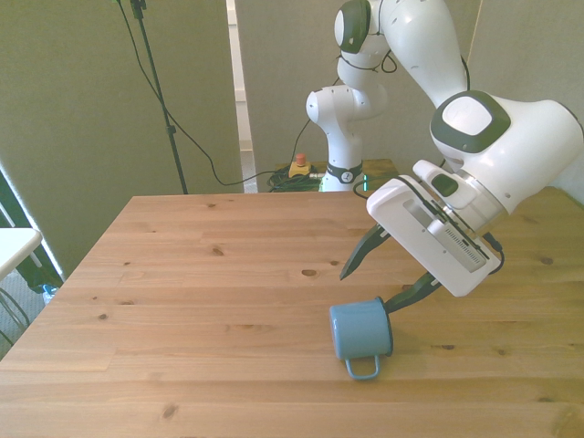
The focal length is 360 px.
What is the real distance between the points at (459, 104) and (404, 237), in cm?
19.6
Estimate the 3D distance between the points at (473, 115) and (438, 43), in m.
0.200
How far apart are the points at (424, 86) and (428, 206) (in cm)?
29.0
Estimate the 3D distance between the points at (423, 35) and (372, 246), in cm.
36.8
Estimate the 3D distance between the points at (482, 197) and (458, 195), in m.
0.027
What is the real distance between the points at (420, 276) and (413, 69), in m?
0.365
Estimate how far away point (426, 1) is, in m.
0.595
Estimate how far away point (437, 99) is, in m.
0.647
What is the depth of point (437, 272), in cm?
50.3
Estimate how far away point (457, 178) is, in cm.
46.1
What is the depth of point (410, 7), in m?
0.604
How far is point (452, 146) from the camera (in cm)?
49.0
